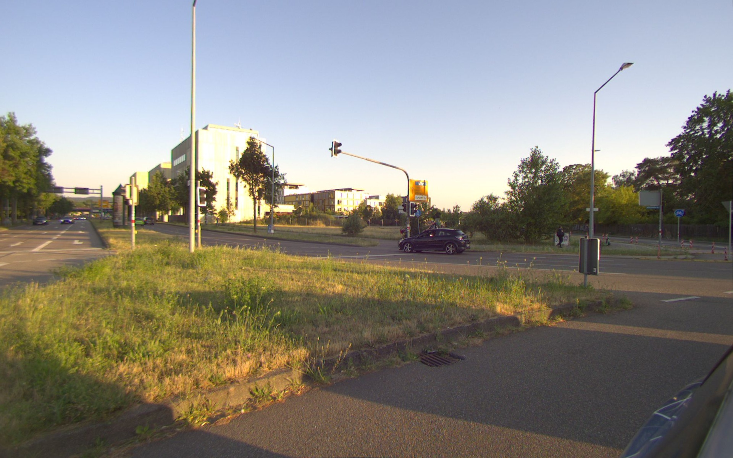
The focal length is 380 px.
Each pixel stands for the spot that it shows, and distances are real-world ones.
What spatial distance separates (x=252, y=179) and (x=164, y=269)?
36775mm

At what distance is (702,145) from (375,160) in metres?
51.6

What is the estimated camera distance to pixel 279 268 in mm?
10241

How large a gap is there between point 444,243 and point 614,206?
198 feet

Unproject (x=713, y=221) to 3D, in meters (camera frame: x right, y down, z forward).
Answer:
(48.60, -0.40, 52.36)

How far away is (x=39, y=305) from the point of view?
5322 mm

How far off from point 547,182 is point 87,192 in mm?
79413

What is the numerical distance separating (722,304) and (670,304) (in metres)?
1.04

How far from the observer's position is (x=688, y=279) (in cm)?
1101

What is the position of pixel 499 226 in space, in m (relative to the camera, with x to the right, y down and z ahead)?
(11.72, 0.18, 32.09)

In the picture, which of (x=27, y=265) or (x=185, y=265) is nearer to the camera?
(x=185, y=265)

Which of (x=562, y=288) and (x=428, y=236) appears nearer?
(x=562, y=288)

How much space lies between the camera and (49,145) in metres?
49.1

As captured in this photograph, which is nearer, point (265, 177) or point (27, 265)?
point (27, 265)

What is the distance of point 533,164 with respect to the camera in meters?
30.8

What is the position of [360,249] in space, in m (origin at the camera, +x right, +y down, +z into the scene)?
(-0.05, 1.46, 23.23)

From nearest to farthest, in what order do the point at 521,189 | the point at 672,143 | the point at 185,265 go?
the point at 185,265, the point at 521,189, the point at 672,143

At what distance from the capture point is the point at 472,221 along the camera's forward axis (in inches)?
1219

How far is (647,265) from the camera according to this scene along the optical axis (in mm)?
15504

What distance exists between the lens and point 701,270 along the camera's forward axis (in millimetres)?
13554

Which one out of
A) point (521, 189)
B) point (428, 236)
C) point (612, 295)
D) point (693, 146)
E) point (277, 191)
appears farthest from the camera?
point (693, 146)

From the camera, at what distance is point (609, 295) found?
7.30 m

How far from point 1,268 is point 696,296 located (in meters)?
19.1
